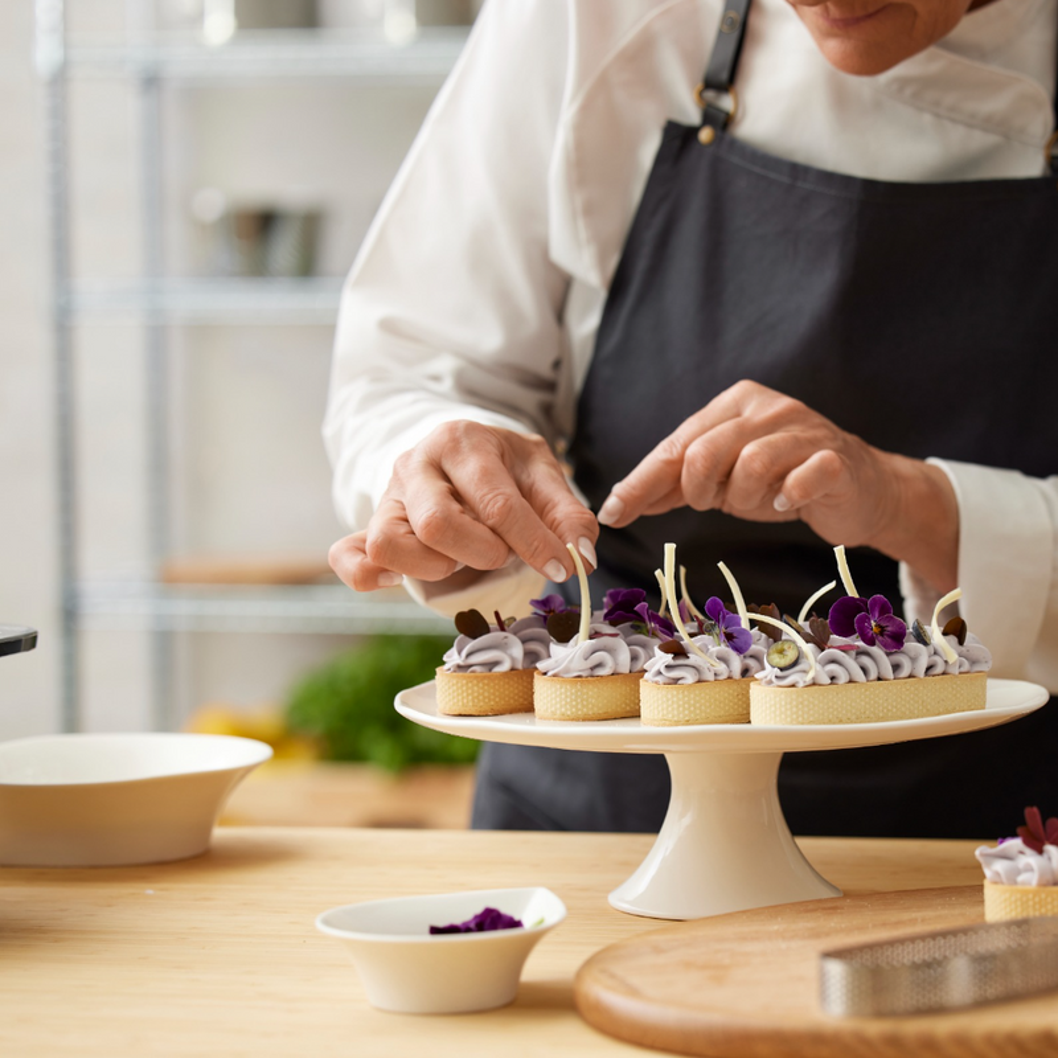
the tartlet at x=869, y=667 observed depth (millimetres): 1019
viewer distance to the white porcelain cake stand (millimetres): 1020
farther item, the small white dish at x=441, y=956 vs the tart shell at x=869, y=701: tart shell
point x=974, y=208 observed depth (millimetres): 1226
depth at point x=410, y=364 (millimetres): 1317
real distance the white porcelain cake stand at x=720, y=791 to the small white dish at x=441, y=956 (millimetres): 217
point x=935, y=3 depth from viewpoint (millimetres): 1146
point x=881, y=226 camera depth (millimetres): 1227
